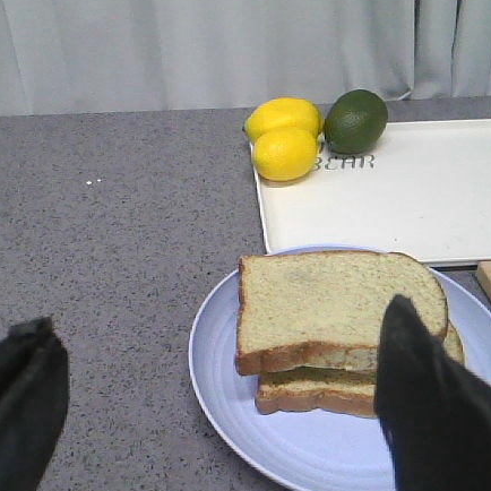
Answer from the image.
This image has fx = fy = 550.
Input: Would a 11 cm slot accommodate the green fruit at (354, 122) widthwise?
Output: Yes.
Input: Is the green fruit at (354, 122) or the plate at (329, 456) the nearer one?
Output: plate
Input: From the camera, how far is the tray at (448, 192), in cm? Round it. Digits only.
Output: 59
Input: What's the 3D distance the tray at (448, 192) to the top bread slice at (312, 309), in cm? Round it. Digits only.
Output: 29
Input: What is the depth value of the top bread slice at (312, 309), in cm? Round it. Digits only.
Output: 37
